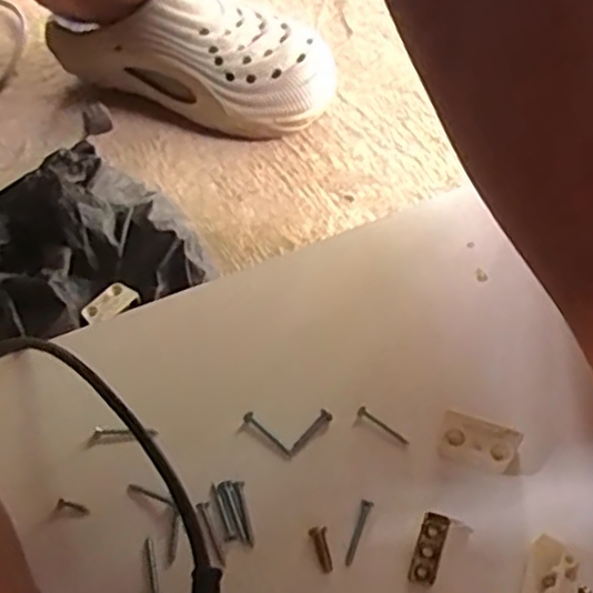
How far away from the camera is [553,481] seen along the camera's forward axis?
0.324 metres

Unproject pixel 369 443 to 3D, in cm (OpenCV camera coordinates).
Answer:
(3.7, 7.4, 34.2)

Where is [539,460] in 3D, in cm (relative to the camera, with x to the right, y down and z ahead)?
(11.9, 8.1, 33.1)

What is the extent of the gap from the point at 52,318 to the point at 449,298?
23.7 cm

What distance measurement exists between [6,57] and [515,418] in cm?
69.5

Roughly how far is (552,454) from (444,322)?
0.095 metres

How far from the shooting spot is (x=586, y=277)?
10.44 inches

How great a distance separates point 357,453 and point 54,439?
152 mm

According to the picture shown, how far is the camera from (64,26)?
0.718m

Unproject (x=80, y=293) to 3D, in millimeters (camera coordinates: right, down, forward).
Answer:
(-149, 2, 498)

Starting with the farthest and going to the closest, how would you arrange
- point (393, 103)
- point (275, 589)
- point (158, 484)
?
1. point (393, 103)
2. point (158, 484)
3. point (275, 589)

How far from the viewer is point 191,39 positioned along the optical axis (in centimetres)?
64.6

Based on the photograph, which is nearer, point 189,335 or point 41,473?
point 41,473

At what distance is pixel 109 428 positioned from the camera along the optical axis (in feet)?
1.150

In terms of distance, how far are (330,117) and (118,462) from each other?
44.5 cm

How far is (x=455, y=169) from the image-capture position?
0.648m

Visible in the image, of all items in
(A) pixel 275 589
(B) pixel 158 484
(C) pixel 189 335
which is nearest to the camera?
(A) pixel 275 589

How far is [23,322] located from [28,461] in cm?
11.8

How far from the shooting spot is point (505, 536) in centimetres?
30.9

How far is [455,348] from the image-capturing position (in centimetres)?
37.9

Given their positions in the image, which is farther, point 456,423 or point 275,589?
point 456,423

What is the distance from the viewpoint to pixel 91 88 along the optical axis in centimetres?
73.8

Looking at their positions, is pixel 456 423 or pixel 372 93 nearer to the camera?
pixel 456 423
